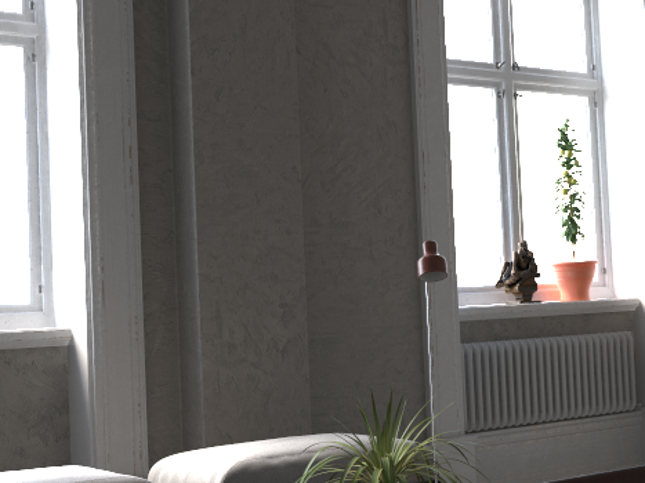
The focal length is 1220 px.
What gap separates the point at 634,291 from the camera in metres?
6.52

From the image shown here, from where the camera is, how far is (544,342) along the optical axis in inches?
240

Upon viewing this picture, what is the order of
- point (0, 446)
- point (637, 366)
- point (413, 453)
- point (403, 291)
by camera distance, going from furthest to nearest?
1. point (637, 366)
2. point (403, 291)
3. point (0, 446)
4. point (413, 453)

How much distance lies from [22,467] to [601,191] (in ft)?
11.3

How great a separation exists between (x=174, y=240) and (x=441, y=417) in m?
1.48

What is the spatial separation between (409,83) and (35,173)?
167 centimetres

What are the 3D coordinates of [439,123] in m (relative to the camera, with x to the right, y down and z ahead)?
(0.54, -0.55, 5.67)

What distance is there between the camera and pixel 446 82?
5.71 m

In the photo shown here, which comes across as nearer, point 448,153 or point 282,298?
point 282,298

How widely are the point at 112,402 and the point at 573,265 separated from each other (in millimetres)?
2602

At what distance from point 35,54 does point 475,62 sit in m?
2.26

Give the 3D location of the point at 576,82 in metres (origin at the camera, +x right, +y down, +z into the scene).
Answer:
(1.40, -0.88, 6.65)

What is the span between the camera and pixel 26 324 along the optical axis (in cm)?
507

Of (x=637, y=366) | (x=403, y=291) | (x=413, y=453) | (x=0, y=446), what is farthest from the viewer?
(x=637, y=366)

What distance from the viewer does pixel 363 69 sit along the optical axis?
551cm

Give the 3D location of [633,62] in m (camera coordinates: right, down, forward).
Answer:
(1.69, -0.98, 6.52)

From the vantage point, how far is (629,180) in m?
6.55

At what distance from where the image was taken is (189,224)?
489 centimetres

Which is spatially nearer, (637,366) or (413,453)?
(413,453)

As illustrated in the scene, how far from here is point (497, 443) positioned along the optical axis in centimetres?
598

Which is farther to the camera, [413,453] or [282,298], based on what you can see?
[282,298]

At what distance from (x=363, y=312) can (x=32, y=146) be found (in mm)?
1527

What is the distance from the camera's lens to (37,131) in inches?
203
